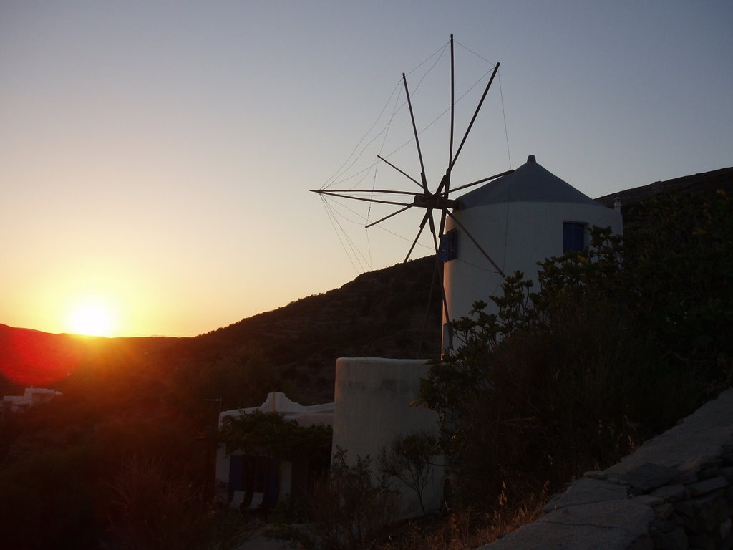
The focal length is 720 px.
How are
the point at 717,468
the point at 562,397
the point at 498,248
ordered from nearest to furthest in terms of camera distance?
the point at 717,468 < the point at 562,397 < the point at 498,248

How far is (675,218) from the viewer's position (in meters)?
10.2

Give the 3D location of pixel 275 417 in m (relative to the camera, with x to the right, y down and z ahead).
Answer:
(-2.29, 3.58, 18.09)

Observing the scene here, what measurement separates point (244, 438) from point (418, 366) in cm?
689

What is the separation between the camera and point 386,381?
1298 centimetres

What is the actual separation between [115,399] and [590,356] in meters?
30.1

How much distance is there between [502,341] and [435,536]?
8.89ft

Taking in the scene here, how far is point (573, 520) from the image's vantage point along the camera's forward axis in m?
4.02

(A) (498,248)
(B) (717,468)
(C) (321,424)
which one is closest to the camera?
(B) (717,468)

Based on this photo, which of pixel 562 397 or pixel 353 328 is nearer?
pixel 562 397

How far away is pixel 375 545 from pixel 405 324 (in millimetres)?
32389

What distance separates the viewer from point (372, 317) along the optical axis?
141ft

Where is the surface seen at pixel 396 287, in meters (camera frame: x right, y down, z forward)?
(1.90, 0.78, 45.06)

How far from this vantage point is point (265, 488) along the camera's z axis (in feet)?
58.8

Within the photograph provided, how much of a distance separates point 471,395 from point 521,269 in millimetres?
6888

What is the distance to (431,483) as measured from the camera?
12.7m

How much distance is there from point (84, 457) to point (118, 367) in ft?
65.4

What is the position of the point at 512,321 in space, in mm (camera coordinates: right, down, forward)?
(1950, 618, 9656)

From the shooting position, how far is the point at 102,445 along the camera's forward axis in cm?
2320

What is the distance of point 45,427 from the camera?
29.1 m

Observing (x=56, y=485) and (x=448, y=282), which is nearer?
(x=448, y=282)

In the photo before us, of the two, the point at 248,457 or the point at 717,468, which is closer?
the point at 717,468

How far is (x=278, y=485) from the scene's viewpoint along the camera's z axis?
17719 millimetres
